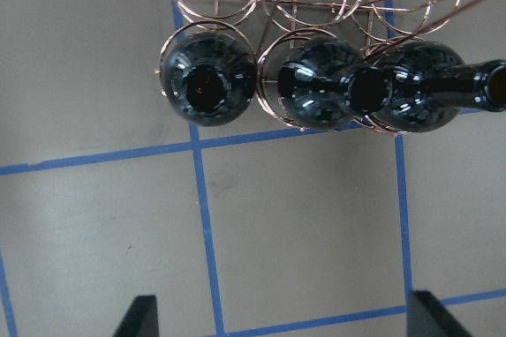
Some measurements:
Looking through the gripper camera, what's the vertical distance between the gripper's aim line and the bottle near (208, 71)? Answer in centimeters. A rough figure will do.
9 centimetres up

Is the bottle near (208, 71) located on the left relative to the gripper in this image? (Y/N)
Y

how far ahead along the gripper direction is the bottle near (208, 71)
Answer in centimeters. A rough figure will do.
approx. 7 centimetres

